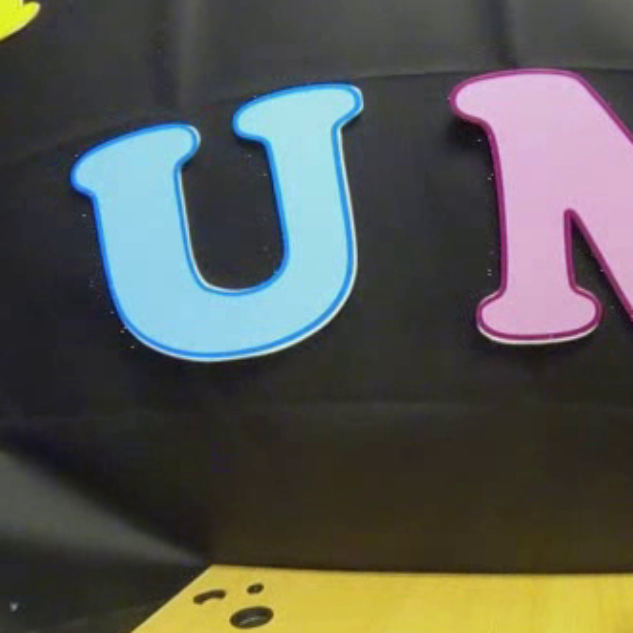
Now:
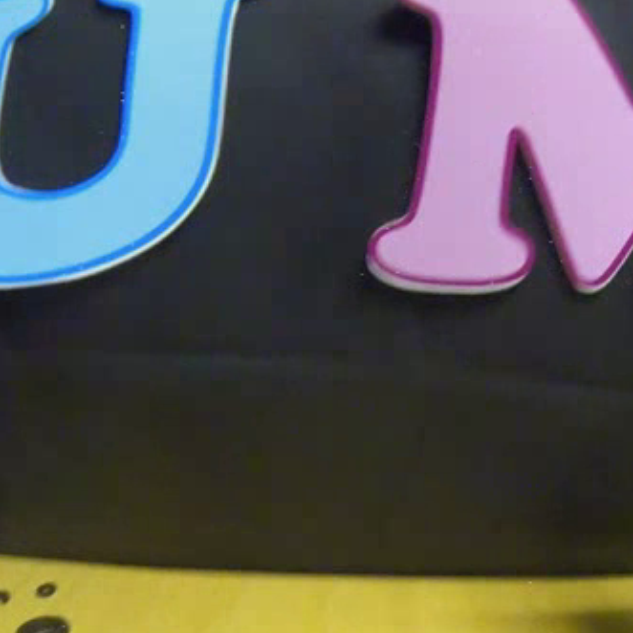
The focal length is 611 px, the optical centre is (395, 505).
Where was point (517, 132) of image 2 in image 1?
[570, 212]
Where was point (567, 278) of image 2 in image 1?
[631, 322]
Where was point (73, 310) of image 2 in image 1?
[266, 373]
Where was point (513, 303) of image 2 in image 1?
[593, 345]
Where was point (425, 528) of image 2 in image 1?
[552, 531]
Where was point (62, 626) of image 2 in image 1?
[262, 618]
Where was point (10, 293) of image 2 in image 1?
[223, 364]
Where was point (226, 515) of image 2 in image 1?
[395, 525]
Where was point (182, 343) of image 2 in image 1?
[351, 396]
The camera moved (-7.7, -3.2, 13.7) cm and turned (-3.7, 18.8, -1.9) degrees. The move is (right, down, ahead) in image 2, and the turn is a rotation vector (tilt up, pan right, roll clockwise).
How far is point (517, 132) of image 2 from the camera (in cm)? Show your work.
Same point in image 1: (570, 212)
Lens distortion: too large to triangulate
Depth: about 35.0 cm
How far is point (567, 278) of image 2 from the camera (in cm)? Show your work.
Same point in image 1: (631, 322)
Lens distortion: too large to triangulate
Depth: about 41.2 cm
